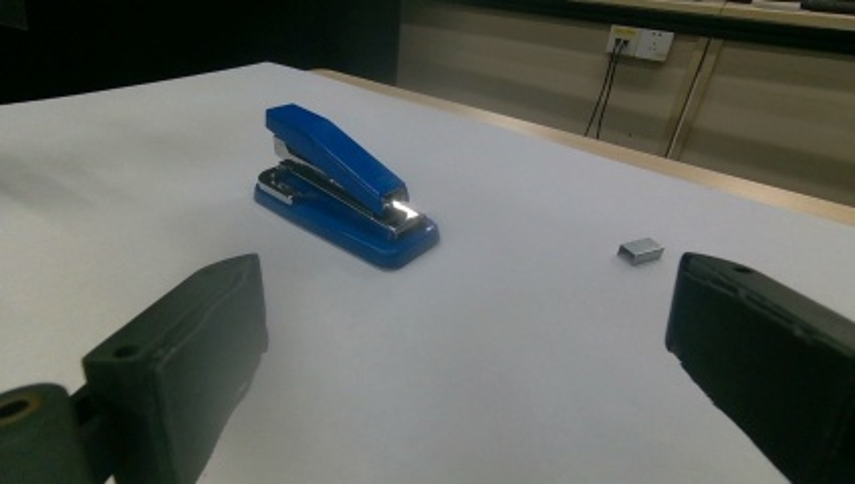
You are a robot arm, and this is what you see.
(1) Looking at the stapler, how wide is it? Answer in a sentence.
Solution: The stapler is roughly 5.7 centimeters across.
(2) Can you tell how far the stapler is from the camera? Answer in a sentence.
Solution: The stapler has a depth from the camera of 27.4 centimeters.
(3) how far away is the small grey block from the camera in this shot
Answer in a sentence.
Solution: From the viewpoint of this photo, the small grey block is 26.1 centimeters away.
